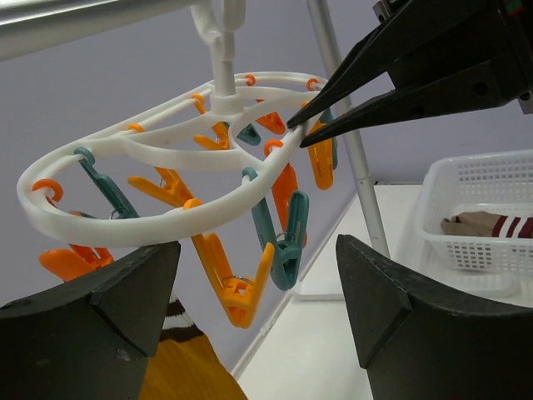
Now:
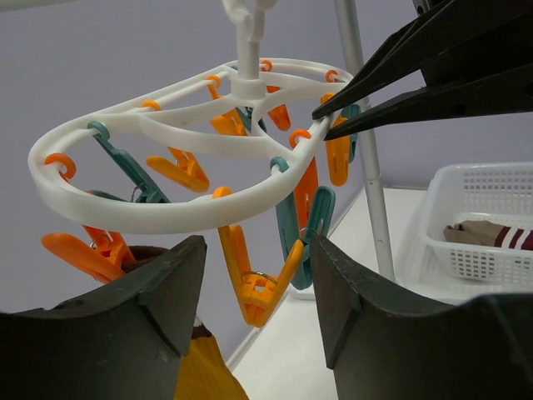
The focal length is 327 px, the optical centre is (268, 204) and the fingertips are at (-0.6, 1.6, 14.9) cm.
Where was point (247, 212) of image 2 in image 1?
[217, 220]
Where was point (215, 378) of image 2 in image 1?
[210, 378]
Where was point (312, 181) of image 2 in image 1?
[290, 187]
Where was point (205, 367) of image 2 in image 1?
[198, 368]
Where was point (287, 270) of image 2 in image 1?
[259, 271]
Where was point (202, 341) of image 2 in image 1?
[195, 341]
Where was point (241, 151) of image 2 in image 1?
[214, 164]
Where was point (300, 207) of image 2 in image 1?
[281, 212]
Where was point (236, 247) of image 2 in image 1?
[214, 254]
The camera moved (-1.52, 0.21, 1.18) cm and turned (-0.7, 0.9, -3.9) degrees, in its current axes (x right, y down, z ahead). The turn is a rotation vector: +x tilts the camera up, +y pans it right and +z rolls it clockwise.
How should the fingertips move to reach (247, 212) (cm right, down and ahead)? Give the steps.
In image 1: (217, 220)
Lens distortion: small
Without the rotation = (217, 220) rotated by (0.7, -0.9, 3.9) degrees = (211, 212)
Shift in x = 211 - 247 = -36 px
Pixels from centre = 211 - 268 = -57 px
Depth = (focal length * move right - pixels from centre * move ahead) / shift = (327 * (-1.52) - (-57) * 1.18) / (-36) = (-497.04 - (-67.26)) / (-36) = -429.78 / (-36) = 11.9 cm
Right of the camera = (x - centre x) * depth / focal length = (247 - 268) * 11.9 / 327 = -0.8 cm
Down from the camera = (y - centre y) * depth / focal length = (212 - 204) * 11.9 / 327 = 0.3 cm
From the fingertips = (right, down, depth) - fingertips = (-0.8, 0.3, 11.9) - (-0.6, 1.6, 14.9) = (-0.2, -1.3, -3.0) cm
Between the fingers? no
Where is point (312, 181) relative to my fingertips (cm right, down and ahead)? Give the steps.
In image 1: (290, 187)
Lens distortion: small
Without the rotation = (290, 187) rotated by (0.7, -0.9, 3.9) degrees = (286, 184)
Shift in x = 286 - 312 = -26 px
Pixels from centre = 286 - 268 = 18 px
Depth = (focal length * move right - pixels from centre * move ahead) / shift = (327 * (-1.52) - 18 * 1.18) / (-26) = (-497.04 - 21.24) / (-26) = -518.28 / (-26) = 19.9 cm
Right of the camera = (x - centre x) * depth / focal length = (312 - 268) * 19.9 / 327 = 2.7 cm
Down from the camera = (y - centre y) * depth / focal length = (181 - 204) * 19.9 / 327 = -1.4 cm
From the fingertips = (right, down, depth) - fingertips = (2.7, -1.4, 19.9) - (-0.6, 1.6, 14.9) = (3.3, -3.0, 5.0) cm
Between the fingers? no
